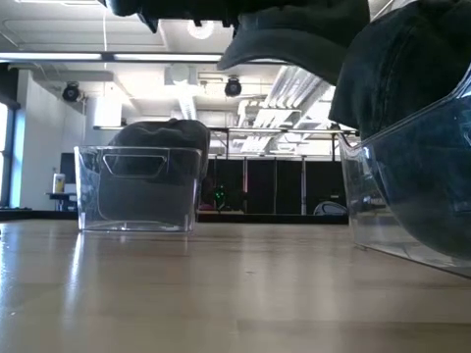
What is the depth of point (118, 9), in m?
0.46
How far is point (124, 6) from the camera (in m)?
0.45
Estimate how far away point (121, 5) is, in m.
0.45
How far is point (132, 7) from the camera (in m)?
0.46
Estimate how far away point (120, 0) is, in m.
0.44
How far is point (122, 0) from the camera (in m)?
0.44
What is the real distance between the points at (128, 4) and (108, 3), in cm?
3.1
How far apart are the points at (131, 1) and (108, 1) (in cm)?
3.4
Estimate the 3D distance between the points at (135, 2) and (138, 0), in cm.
0.7
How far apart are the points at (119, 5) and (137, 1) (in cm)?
2.8
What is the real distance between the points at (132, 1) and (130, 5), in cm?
0.7
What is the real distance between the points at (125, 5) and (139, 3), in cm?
2.7
